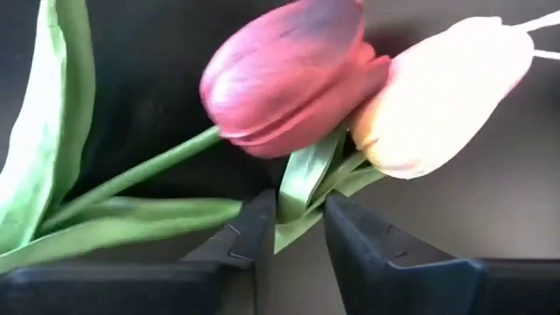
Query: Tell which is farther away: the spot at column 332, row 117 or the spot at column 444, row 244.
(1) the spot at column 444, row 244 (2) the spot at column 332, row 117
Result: (1)
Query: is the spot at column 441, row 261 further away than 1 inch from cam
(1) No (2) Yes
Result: (2)
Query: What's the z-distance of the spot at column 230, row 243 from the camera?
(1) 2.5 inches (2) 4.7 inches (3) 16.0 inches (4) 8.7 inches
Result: (1)
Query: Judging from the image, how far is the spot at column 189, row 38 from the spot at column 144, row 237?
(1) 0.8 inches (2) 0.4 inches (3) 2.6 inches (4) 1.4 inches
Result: (3)
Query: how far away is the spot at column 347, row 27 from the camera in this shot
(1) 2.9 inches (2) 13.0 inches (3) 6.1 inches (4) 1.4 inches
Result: (1)
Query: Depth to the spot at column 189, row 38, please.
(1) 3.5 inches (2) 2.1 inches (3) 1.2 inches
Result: (1)
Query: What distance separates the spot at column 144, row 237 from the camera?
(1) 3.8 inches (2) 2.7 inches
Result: (1)
